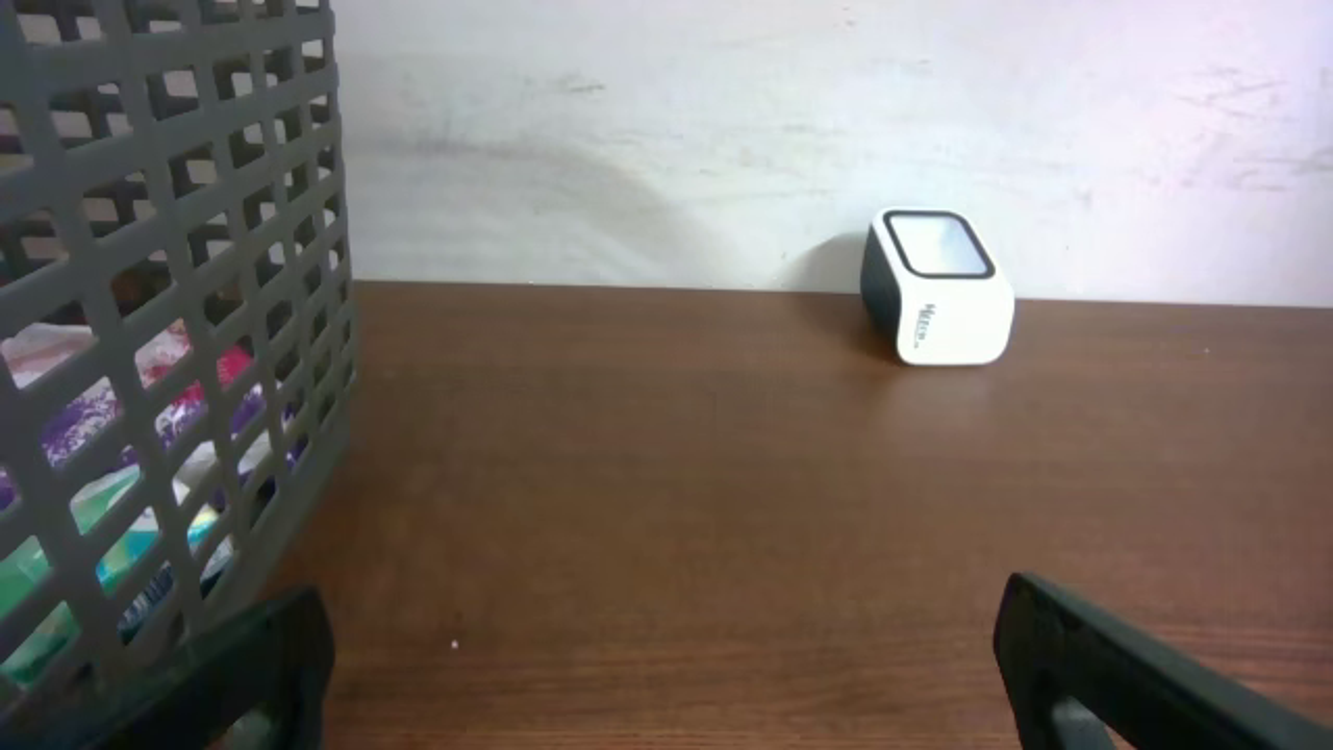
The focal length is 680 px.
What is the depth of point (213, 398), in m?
0.247
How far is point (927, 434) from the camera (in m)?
0.443
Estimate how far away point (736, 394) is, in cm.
47.1
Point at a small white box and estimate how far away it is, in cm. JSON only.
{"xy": [938, 292], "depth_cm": 49.7}
